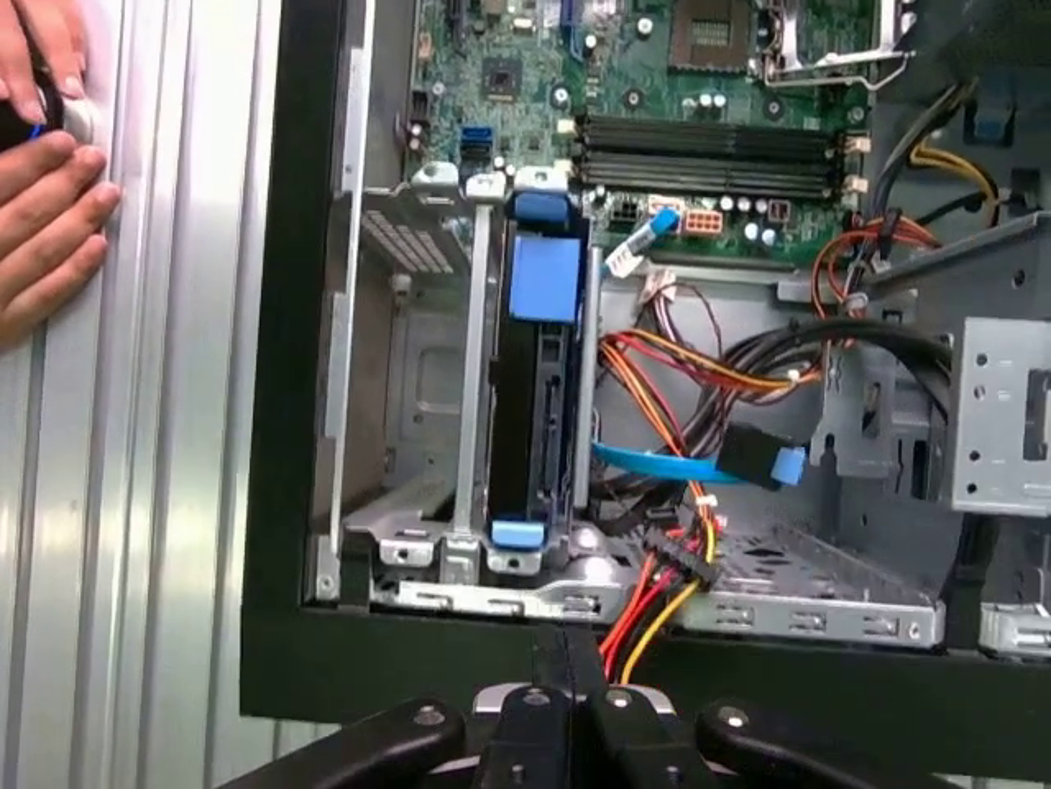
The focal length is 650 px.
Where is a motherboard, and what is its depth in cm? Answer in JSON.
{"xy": [641, 97], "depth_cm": 34.7}
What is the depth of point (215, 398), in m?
0.38
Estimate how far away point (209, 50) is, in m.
0.37
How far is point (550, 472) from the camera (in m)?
0.21
